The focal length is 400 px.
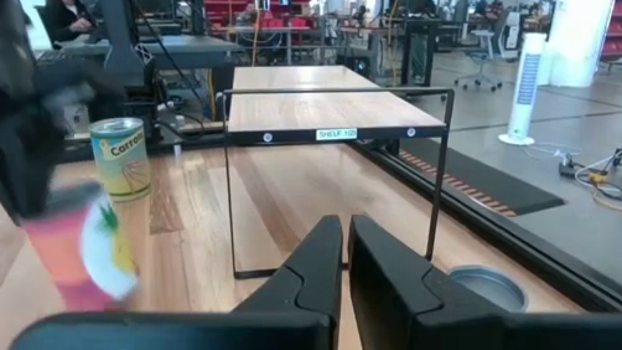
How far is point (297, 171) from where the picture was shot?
0.647 m

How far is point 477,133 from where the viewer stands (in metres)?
3.426

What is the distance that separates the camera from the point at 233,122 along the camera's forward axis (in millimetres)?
366

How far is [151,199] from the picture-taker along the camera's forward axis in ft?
1.801

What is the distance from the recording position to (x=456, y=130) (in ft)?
11.447

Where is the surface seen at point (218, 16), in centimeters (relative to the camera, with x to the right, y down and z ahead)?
(-89.9, -154.0, 389.2)

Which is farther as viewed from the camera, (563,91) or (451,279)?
(563,91)

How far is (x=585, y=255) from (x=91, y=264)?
2056 millimetres

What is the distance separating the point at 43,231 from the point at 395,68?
3.967 metres

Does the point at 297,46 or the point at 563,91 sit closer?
the point at 297,46

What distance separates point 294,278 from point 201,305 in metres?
0.317

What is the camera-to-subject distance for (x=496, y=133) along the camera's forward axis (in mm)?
3427

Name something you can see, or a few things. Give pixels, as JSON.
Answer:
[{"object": "table", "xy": [186, 46]}]

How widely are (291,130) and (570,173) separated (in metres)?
2.833

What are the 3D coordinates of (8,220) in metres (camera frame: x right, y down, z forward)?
(-0.372, 0.055, 0.491)

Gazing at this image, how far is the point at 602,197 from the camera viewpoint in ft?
7.596

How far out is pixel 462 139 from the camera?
3281 millimetres

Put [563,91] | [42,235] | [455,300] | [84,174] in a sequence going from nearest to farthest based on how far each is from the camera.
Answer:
[455,300], [42,235], [84,174], [563,91]
